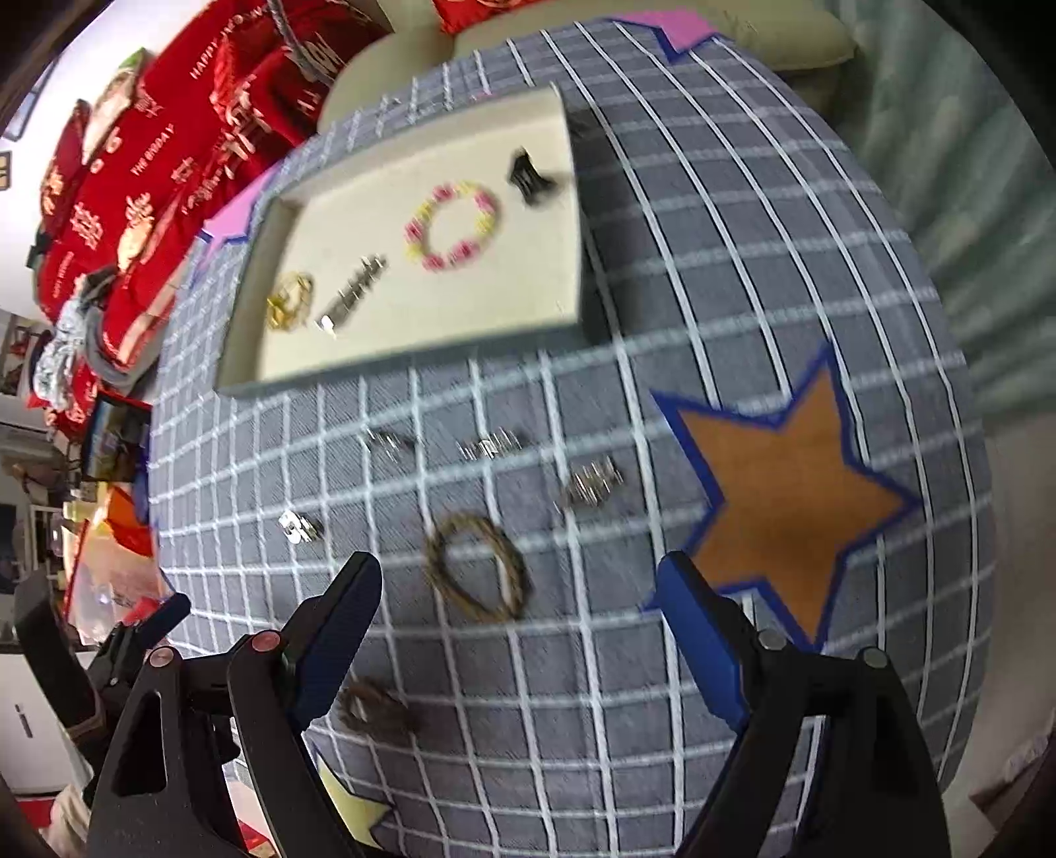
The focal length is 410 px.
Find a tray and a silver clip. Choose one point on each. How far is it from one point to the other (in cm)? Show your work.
Tray: pixel (515, 299), depth: about 21.6 cm
Silver clip: pixel (592, 484), depth: about 19.1 cm
Gap in the image plane: about 10.7 cm
Depth gap = 21.6 - 19.1 = 2.5 cm
Straight-line distance = sqrt(gap in the image plane^2 + depth gap^2) = sqrt(10.7^2 + 2.5^2) = 11.0 cm
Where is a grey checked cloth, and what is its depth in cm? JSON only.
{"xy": [738, 242], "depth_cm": 18.1}
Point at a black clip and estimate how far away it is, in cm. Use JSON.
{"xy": [526, 177], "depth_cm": 20.7}
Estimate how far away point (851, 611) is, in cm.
13.9
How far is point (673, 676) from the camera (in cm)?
16.4
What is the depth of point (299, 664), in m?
0.065
